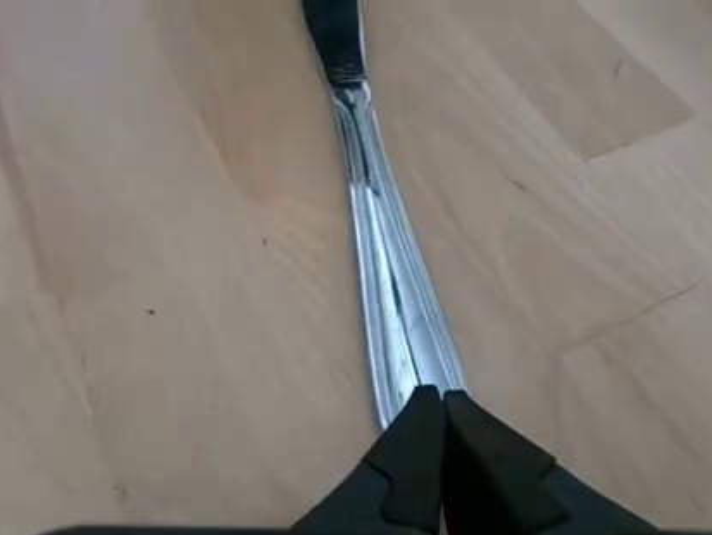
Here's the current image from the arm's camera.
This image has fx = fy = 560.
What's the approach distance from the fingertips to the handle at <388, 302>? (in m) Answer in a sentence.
Along where the gripper points, the separation between its tips and the handle at <388, 302> is 0.020 m.
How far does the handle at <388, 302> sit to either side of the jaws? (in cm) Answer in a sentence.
Centering the tool tip on the handle at <388, 302> calls for a sideways translation of 1.0 cm left.
